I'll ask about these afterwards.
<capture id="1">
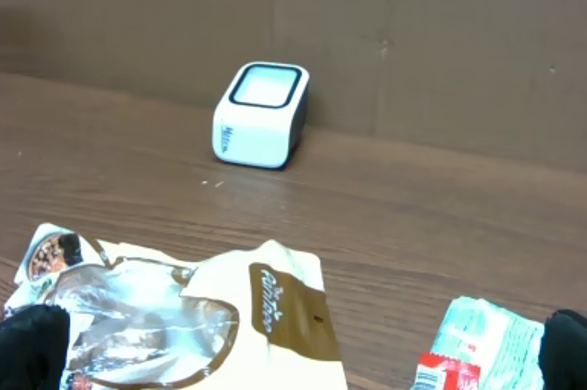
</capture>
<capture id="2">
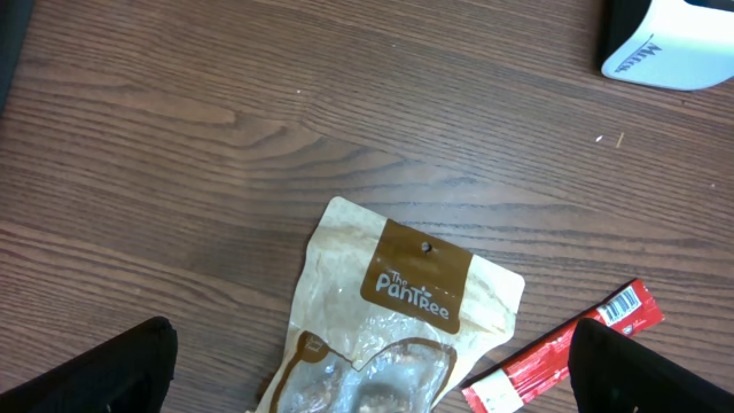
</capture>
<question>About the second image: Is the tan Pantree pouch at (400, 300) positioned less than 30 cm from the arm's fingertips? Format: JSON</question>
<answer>{"result": true}</answer>
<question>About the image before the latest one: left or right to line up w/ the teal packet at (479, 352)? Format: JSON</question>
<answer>{"result": "right"}</answer>
